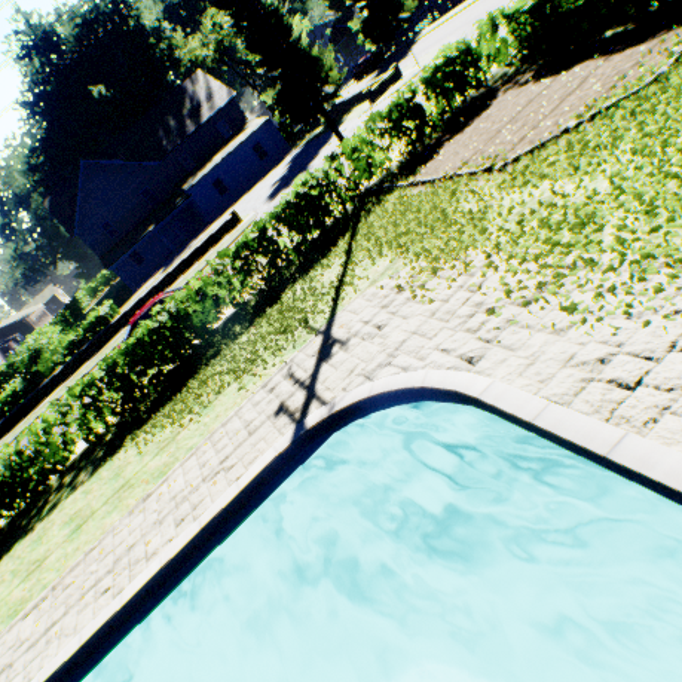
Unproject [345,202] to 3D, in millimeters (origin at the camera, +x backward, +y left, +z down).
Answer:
(-16079, -82, -4590)

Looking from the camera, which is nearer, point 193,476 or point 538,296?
point 538,296

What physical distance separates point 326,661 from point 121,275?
148ft

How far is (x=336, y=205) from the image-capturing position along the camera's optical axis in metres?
15.9

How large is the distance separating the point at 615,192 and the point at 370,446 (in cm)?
535

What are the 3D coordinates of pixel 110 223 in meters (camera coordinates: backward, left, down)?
(-44.30, 22.26, -11.27)

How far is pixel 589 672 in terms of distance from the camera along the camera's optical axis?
5706mm

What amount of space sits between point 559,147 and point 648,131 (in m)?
1.80

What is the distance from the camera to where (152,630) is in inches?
288

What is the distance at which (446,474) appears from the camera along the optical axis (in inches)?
321

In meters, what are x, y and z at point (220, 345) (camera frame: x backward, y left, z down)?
(-13.55, 3.53, 0.14)

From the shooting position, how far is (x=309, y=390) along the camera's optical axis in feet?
28.2

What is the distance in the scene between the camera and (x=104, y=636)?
276 inches

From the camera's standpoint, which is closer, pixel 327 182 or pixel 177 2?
pixel 327 182

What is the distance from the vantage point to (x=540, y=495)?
7.14 m

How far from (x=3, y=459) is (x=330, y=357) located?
34.4 ft

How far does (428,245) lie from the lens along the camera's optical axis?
10018mm

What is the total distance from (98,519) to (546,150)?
39.9 ft

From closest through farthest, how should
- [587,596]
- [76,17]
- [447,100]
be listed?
[587,596]
[447,100]
[76,17]

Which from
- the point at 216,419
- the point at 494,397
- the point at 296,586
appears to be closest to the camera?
the point at 494,397

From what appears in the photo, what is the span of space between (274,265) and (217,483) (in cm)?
825

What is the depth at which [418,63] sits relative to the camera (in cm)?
3270

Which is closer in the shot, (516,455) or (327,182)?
(516,455)
